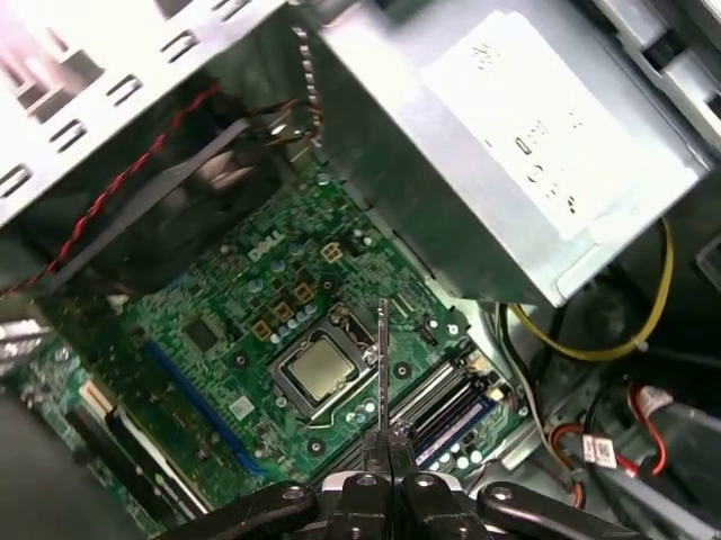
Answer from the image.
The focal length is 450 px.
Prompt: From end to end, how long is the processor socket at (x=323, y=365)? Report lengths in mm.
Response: Around 65 millimeters long.

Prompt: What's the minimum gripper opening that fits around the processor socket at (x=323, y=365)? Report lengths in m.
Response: Just about 0.046 meters.

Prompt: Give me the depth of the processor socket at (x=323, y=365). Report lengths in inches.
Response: It's about 11.3 inches away.

